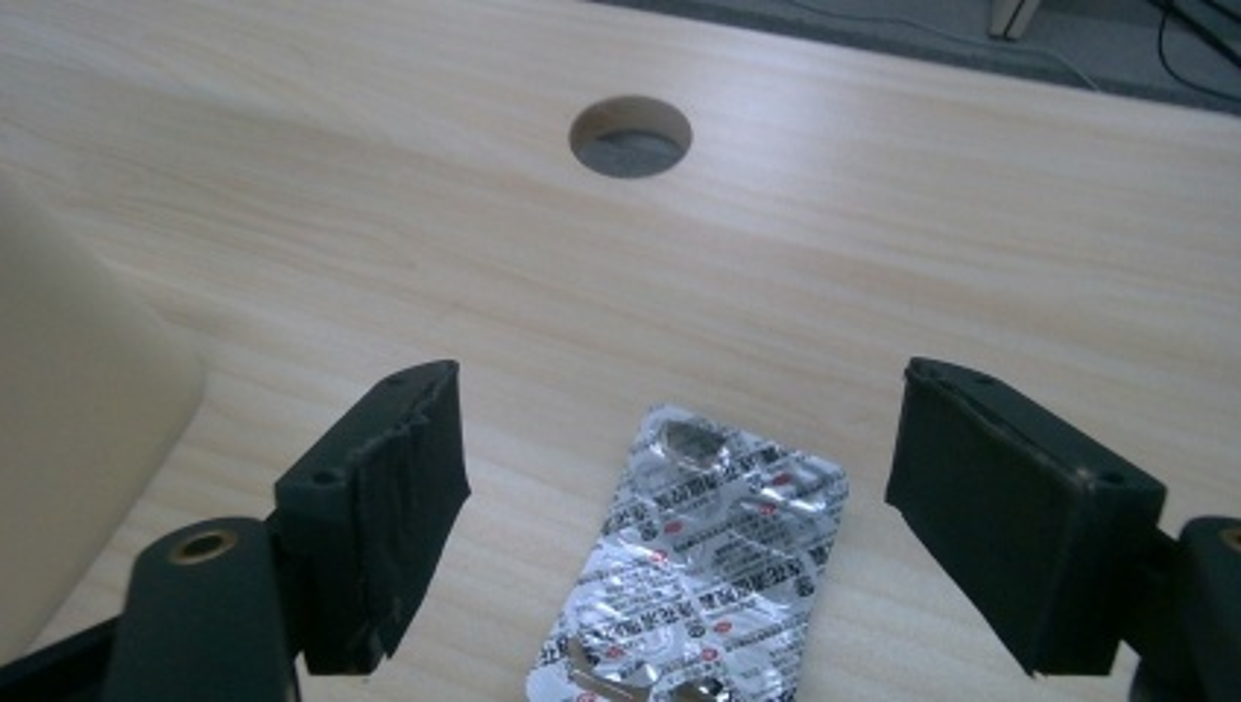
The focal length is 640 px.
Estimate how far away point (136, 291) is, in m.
0.224
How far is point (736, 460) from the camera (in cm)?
16.7
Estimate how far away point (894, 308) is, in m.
0.212
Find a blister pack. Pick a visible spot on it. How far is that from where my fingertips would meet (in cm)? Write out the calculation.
Where the fingertips would meet: at (669, 388), depth ≈ 11.2 cm
Blister pack: at (683, 621), depth ≈ 15.2 cm
Forward = object depth - fingertip depth = 15.2 - 11.2 = 4.0 cm
Right of the fingertips ≈ 0.6 cm
Down from the fingertips ≈ 5.8 cm
Total distance = √(forward² + right² + down²) = √(4.0² + 0.6² + 5.8²) = 7.1 cm
